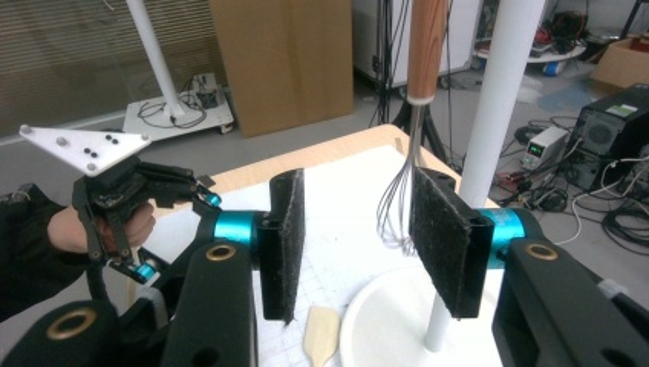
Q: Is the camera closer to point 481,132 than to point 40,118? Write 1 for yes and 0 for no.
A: 1
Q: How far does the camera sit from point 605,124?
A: 1.30 m.
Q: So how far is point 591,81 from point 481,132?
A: 2.76 m.
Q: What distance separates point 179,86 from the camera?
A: 2.36 m.
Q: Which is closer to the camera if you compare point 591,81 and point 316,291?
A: Point 316,291.
